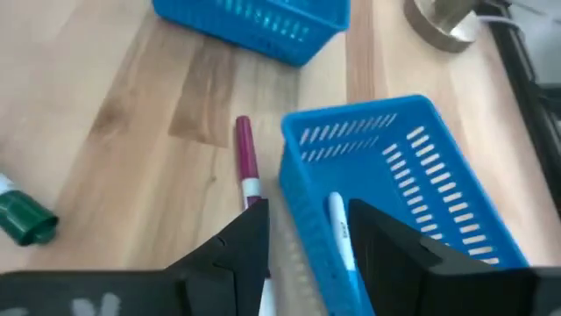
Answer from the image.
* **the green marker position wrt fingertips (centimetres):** 13 to the left, 2 down, 2 forward
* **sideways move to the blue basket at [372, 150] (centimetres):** 6 to the right
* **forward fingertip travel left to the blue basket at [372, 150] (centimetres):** 12
